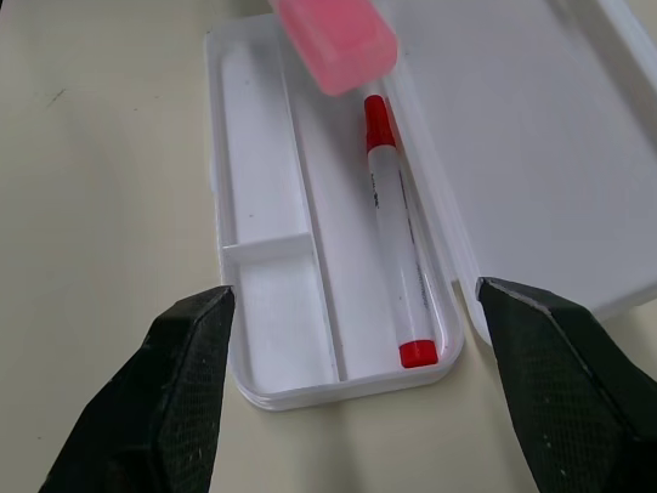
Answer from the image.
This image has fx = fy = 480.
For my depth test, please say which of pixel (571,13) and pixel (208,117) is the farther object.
pixel (208,117)
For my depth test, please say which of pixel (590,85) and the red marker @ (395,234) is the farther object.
the red marker @ (395,234)
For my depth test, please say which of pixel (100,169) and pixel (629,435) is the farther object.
pixel (100,169)
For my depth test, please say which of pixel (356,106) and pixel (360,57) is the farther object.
pixel (356,106)
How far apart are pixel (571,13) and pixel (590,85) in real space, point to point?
approx. 2.4 centimeters
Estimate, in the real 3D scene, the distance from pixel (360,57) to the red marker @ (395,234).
approx. 8.1 centimeters
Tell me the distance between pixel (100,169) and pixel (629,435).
approx. 24.1 centimeters
